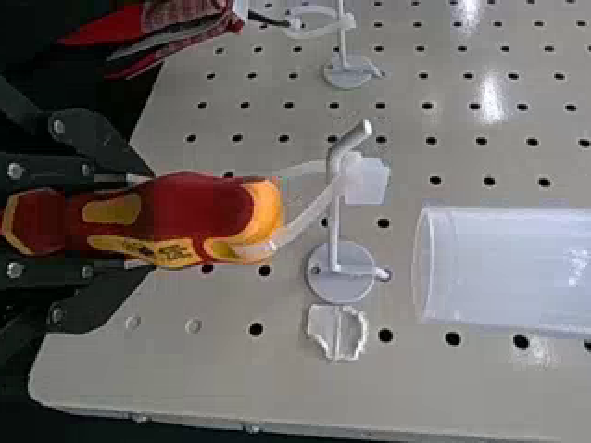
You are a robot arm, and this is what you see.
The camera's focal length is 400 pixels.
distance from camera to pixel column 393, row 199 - 21.4 cm
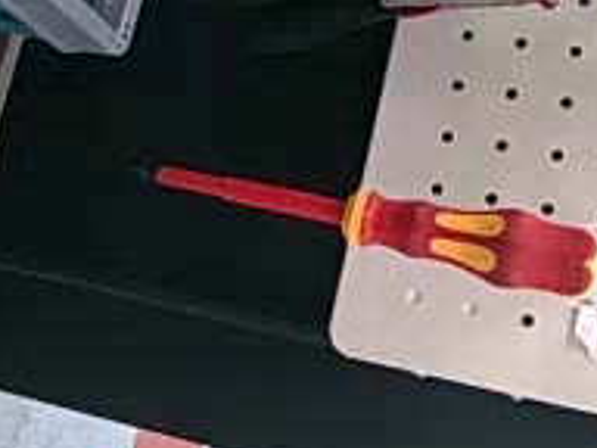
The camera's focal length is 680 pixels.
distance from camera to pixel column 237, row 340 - 40.1 cm
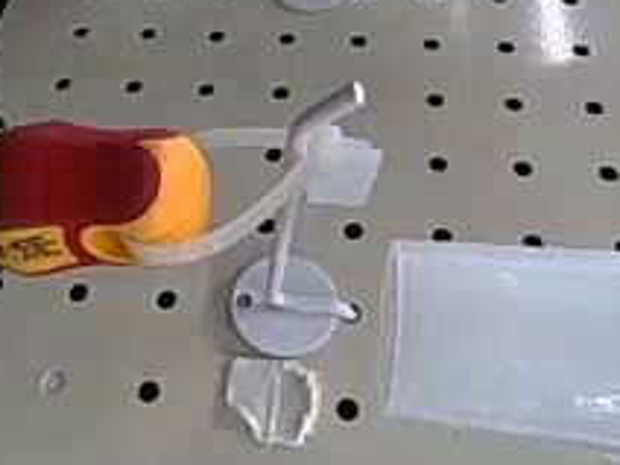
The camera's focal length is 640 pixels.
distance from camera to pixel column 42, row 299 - 20.0 cm
